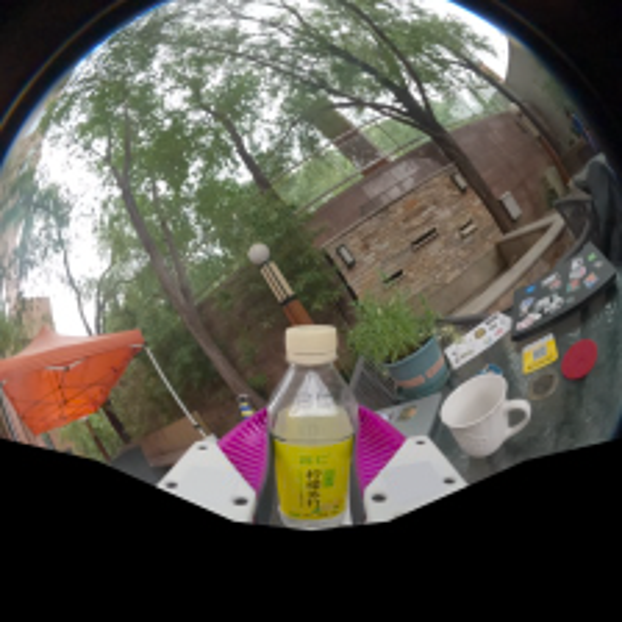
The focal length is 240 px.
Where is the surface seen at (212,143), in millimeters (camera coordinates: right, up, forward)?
(-1527, 2541, 2797)

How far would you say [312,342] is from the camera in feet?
0.41

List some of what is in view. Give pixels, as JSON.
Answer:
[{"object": "counter", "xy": [528, 445]}]

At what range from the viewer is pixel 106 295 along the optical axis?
2869mm

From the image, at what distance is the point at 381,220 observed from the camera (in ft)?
10.49

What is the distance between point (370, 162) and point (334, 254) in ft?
5.16

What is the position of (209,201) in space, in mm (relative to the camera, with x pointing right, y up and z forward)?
(-1490, 1569, 3039)

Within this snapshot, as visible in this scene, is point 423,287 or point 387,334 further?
point 423,287

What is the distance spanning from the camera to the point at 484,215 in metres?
2.79

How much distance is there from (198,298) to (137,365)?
5.240 feet

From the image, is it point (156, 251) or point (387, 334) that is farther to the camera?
point (156, 251)

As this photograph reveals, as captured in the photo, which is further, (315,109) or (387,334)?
(315,109)

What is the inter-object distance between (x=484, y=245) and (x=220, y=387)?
4.46m

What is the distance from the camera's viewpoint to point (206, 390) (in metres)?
3.22

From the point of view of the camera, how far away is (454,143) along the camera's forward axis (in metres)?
2.51

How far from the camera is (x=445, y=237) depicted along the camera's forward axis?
9.894ft

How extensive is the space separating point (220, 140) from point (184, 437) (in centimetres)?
469.2

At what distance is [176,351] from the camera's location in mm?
3138
